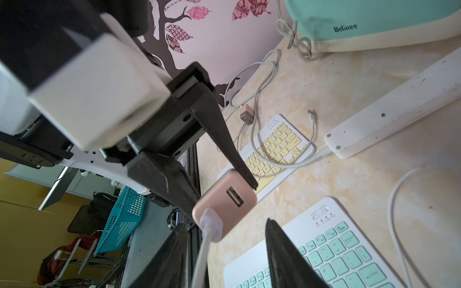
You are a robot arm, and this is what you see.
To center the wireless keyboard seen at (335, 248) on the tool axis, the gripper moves 14.7cm to the right and 13.2cm down.
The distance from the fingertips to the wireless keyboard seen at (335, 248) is 21.0cm.
